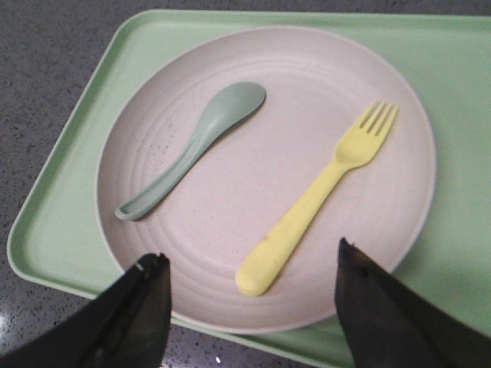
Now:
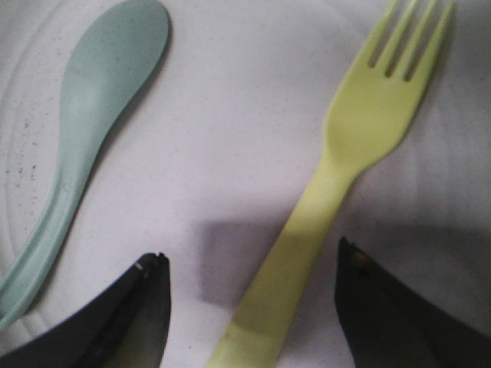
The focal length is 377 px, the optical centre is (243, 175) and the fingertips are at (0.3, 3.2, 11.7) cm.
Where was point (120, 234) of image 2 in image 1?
[210, 186]
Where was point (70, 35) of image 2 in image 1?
[209, 91]
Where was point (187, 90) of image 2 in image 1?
[267, 124]
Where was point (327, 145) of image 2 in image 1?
[335, 155]
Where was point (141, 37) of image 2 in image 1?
[250, 97]
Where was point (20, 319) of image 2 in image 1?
[134, 222]
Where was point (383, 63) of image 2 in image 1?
[366, 127]
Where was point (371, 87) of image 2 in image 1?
[359, 136]
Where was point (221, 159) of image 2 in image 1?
[278, 156]
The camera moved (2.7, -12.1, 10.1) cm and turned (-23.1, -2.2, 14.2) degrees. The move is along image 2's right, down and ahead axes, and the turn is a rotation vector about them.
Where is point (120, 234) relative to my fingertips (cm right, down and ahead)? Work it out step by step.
Match in image 1: (210, 186)
Lens distortion: small
With the camera's turn undone = (210, 186) rotated by (23.1, 2.2, -14.2) degrees = (207, 36)
Parallax in y = 36 - 234 = -198 px
Pixels from centre = 36 - 175 = -139 px
Depth = (focal length * move down - pixels from centre * move ahead) / parallax = (377 * (-12.1) - (-139) * 10.1) / (-198) = (-4561.7 - (-1403.9)) / (-198) = -3157.8 / (-198) = 15.9 cm
Right of the camera = (x - centre x) * depth / focal length = (120 - 243) * 15.9 / 377 = -5.2 cm
Down from the camera = (y - centre y) * depth / focal length = (234 - 175) * 15.9 / 377 = 2.5 cm
From the fingertips = (right, down, depth) - fingertips = (-5.2, 2.5, 15.9) - (0.3, 3.2, 11.7) = (-5.5, -0.7, 4.2) cm
Between the fingers? no
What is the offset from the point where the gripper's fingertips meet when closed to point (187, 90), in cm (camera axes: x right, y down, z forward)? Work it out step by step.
Match in image 1: (267, 124)
Lens distortion: small
With the camera's turn undone = (267, 124) rotated by (23.1, 2.2, -14.2) degrees = (250, -56)
Parallax in y = -56 - 90 = -146 px
Pixels from centre = -56 - 175 = -231 px
Depth = (focal length * move down - pixels from centre * move ahead) / parallax = (377 * (-12.1) - (-231) * 10.1) / (-146) = (-4561.7 - (-2333.1)) / (-146) = -2228.6 / (-146) = 15.3 cm
Right of the camera = (x - centre x) * depth / focal length = (187 - 243) * 15.3 / 377 = -2.3 cm
Down from the camera = (y - centre y) * depth / focal length = (90 - 175) * 15.3 / 377 = -3.4 cm
From the fingertips = (right, down, depth) - fingertips = (-2.3, -3.4, 15.3) - (0.3, 3.2, 11.7) = (-2.6, -6.6, 3.6) cm
Between the fingers? no
